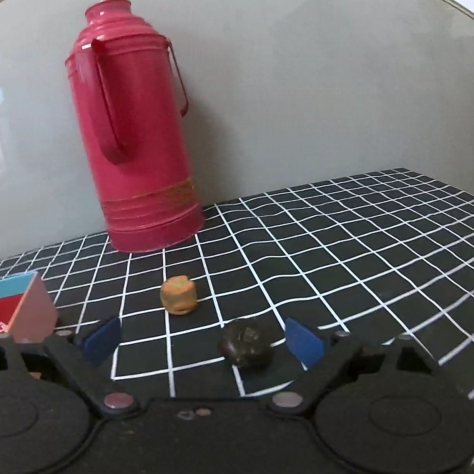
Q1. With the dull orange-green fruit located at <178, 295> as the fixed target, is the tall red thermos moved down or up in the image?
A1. down

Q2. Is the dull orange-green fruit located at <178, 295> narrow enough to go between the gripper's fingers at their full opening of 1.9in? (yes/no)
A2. yes

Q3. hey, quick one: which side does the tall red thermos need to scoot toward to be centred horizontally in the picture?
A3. right

